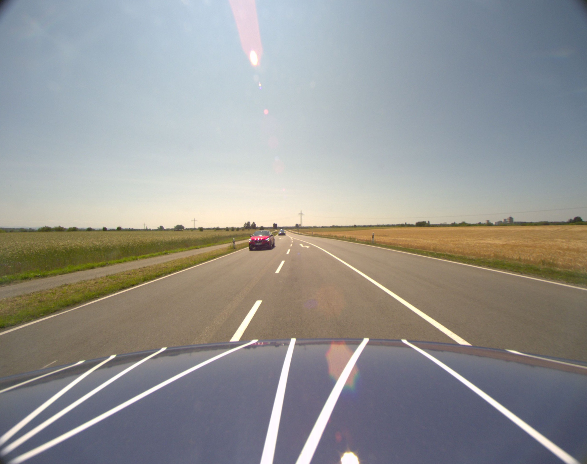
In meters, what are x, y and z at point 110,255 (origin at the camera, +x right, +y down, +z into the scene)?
(-11.54, 1.46, 13.60)

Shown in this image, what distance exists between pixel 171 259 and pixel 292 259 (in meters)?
8.48

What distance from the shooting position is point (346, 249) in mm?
15573

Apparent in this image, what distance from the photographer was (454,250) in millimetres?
18801

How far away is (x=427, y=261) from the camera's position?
9639 millimetres

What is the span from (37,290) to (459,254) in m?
25.2

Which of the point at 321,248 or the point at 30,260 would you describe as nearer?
the point at 30,260

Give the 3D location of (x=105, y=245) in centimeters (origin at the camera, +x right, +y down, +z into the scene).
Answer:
(-1216, 89, 1397)

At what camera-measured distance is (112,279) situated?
848 centimetres

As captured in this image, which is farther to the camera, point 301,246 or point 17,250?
point 301,246

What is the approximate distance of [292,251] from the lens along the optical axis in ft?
53.3

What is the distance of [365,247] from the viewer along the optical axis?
55.8 feet

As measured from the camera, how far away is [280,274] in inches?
324

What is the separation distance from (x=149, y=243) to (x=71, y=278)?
8442 mm

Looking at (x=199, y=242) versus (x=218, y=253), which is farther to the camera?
(x=199, y=242)

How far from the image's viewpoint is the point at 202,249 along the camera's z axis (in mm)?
21874

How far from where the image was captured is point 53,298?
592 centimetres

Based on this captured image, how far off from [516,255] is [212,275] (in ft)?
63.6

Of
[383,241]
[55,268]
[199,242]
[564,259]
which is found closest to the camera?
[55,268]

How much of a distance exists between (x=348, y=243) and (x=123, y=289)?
59.2ft

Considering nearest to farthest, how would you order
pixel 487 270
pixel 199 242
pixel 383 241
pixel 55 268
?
pixel 487 270 < pixel 55 268 < pixel 199 242 < pixel 383 241

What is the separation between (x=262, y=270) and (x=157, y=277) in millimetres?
3943

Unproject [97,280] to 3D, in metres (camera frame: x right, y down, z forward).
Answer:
(-7.94, 1.94, 8.74)
